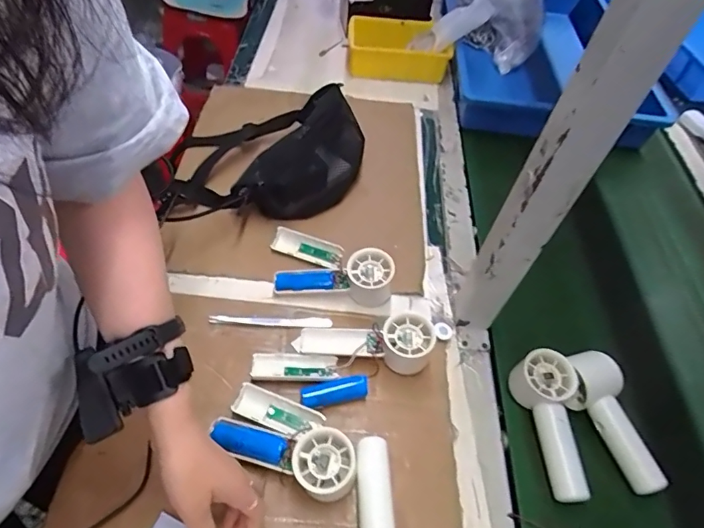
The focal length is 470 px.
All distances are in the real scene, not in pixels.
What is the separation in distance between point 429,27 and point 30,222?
36.43 inches

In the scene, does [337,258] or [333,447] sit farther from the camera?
[337,258]

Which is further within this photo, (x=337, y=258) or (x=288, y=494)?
(x=337, y=258)

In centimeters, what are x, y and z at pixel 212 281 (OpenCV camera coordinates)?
(-18.1, 2.3, 60.7)

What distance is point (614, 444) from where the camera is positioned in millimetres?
523

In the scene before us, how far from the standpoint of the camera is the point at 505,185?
77.1 cm

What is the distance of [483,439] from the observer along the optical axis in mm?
521

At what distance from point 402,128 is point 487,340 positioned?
1.416 feet

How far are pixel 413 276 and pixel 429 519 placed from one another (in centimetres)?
29.5

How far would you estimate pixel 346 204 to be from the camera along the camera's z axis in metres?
0.766

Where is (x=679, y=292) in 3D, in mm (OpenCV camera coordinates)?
(497, 43, 746)

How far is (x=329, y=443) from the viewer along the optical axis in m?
0.448

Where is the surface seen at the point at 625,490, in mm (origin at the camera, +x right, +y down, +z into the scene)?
(284, 236, 508)

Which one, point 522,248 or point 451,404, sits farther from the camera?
point 451,404

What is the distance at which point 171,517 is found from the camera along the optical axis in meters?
0.432

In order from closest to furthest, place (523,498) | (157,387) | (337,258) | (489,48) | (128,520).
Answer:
(157,387), (128,520), (523,498), (337,258), (489,48)

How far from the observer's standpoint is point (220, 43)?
167.6cm

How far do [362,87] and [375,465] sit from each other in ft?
2.344

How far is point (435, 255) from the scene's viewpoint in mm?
674

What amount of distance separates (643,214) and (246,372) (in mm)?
709

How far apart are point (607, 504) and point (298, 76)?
0.836m

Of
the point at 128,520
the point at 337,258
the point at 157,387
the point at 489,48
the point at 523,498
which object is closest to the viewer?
the point at 157,387

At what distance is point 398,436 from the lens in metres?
0.505
